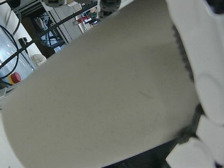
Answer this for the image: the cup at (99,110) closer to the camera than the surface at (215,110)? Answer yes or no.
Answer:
no
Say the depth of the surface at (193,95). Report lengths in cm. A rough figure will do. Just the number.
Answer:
11
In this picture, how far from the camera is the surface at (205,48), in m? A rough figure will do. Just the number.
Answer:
0.08
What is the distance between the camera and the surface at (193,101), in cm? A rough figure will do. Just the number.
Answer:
11
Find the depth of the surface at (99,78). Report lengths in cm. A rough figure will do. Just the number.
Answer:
11
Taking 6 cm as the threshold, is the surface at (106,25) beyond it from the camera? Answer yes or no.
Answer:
yes
